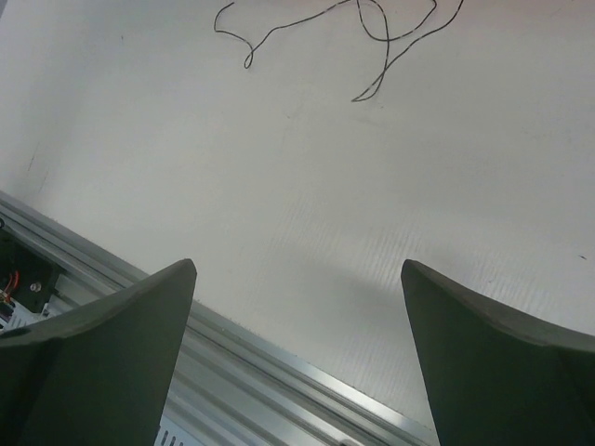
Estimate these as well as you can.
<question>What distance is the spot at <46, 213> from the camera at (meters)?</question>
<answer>0.500 metres.</answer>
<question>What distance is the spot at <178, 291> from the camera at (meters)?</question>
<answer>0.129 metres.</answer>
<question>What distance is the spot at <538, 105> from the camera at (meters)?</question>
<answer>0.317 metres.</answer>
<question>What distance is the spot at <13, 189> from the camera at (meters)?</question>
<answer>0.530 metres.</answer>
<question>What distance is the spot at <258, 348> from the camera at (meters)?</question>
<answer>0.373 metres.</answer>
